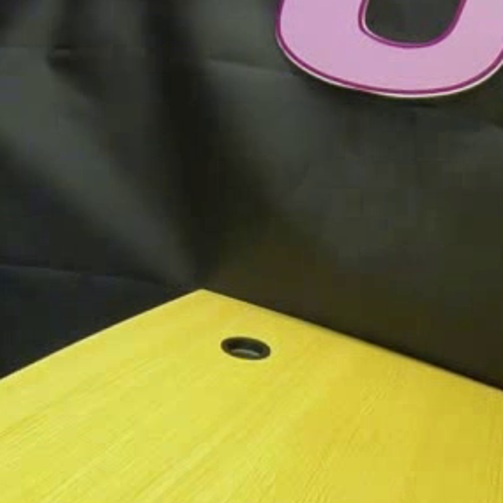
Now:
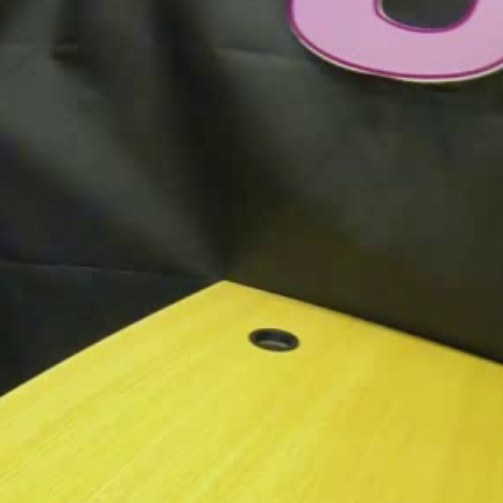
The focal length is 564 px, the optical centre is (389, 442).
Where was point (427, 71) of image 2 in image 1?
[407, 86]
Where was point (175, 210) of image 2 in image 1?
[157, 219]
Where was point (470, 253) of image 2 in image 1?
[442, 267]
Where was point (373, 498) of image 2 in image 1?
[344, 502]
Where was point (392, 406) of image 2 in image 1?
[363, 415]
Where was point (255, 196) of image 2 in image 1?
[234, 206]
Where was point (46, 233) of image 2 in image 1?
[28, 236]
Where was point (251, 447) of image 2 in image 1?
[225, 450]
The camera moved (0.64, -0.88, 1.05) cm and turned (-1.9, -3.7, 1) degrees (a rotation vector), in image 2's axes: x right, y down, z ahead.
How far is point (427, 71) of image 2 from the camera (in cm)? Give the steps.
Same point in image 1: (407, 86)
Lens distortion: too large to triangulate
Estimated depth ≈ 43.1 cm
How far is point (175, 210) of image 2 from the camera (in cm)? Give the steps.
Same point in image 1: (157, 219)
Lens distortion: too large to triangulate
Estimated depth ≈ 56.0 cm
